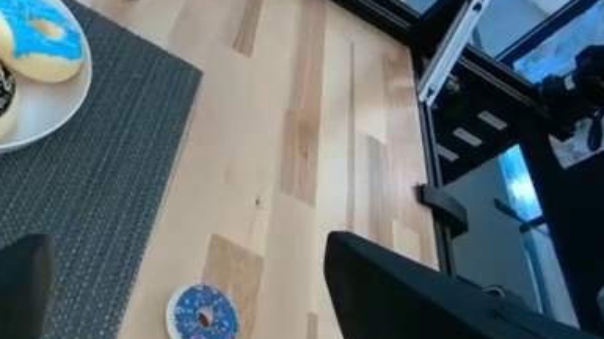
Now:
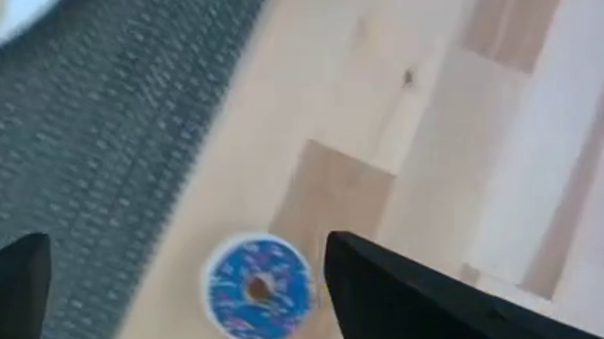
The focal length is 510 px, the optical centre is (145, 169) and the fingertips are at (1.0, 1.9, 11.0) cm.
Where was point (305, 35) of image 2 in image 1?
[200, 173]
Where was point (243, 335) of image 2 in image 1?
out of view
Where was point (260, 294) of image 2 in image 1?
[204, 323]
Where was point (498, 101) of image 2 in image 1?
[302, 219]
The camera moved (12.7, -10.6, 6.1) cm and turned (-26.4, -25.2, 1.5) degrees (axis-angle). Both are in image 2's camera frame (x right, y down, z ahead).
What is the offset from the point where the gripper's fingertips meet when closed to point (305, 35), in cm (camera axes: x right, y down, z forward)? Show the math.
Match in image 1: (200, 173)
Lens distortion: small
Corrected for the turn = (200, 173) rotated by (26.4, 25.2, -1.5) degrees = (482, -113)
Disparity in x = 482 - 305 = 177 px
Pixels from centre = 482 - 145 = 337 px
Depth = (focal length * move right - pixels from centre * move ahead) / disparity = (510 * 12.7 - 337 * 6.1) / 177 = (6477 - 2055.7) / 177 = 4421.3 / 177 = 25.0 cm
Right of the camera = (x - centre x) * depth / focal length = (305 - 145) * 25.0 / 510 = 7.8 cm
Down from the camera = (y - centre y) * depth / focal length = (35 - 169) * 25.0 / 510 = -6.6 cm
Offset = (right, down, depth) - fingertips = (7.8, -6.6, 25.0) - (1.0, 1.9, 11.0) = (6.8, -8.5, 14.0) cm
If I closed now, would that point be between the fingertips? no
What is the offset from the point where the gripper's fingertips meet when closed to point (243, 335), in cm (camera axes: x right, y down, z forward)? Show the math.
Match in image 1: out of view, so can't triangulate
Depth ~ 22.2 cm
Right of the camera = (x - centre x) * depth / focal length = (243 - 145) * 22.2 / 510 = 4.3 cm
Down from the camera = (y - centre y) * depth / focal length = (335 - 169) * 22.2 / 510 = 7.2 cm
Offset = (right, down, depth) - fingertips = (4.3, 7.2, 22.2) - (1.0, 1.9, 11.0) = (3.3, 5.3, 11.2) cm
If I closed now, would that point be between the fingertips? no
